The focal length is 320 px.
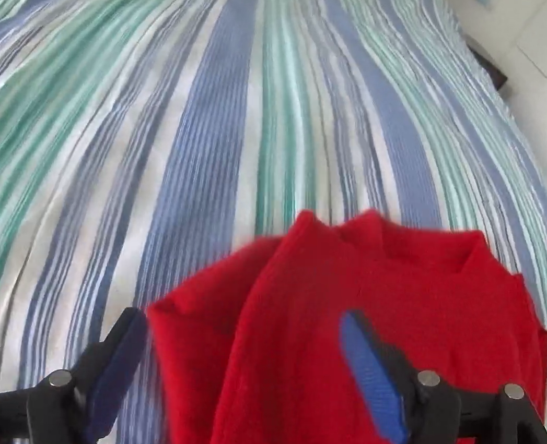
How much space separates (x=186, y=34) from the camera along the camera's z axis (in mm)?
329

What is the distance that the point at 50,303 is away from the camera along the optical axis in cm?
14.8

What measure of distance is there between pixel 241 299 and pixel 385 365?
0.11m

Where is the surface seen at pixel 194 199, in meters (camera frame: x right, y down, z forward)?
(-0.053, -0.015, 0.211)

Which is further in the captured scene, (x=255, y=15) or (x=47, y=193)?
(x=255, y=15)

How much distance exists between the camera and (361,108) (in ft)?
1.13

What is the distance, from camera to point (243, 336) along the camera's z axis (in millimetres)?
167

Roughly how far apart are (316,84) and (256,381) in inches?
12.22

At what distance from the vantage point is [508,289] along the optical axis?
0.871 feet

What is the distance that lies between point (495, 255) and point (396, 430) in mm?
333

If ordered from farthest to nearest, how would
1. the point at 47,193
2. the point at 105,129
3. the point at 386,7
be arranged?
the point at 386,7, the point at 105,129, the point at 47,193

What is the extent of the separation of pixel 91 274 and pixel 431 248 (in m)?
0.26

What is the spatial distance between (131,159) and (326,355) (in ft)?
0.61

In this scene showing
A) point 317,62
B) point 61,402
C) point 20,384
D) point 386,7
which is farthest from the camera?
point 386,7

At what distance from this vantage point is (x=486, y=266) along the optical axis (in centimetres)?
26.0

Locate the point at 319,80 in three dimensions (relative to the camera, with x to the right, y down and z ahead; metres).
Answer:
(0.057, -0.166, 0.355)

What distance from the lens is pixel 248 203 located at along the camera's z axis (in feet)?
0.74

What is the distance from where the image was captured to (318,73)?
364mm

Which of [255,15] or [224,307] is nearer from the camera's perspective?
[224,307]

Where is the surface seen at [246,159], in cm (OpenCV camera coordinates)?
(-2.1, -4.9, 25.1)

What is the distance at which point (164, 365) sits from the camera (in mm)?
147

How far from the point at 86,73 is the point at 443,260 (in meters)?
0.37

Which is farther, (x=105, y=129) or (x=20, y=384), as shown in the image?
(x=105, y=129)
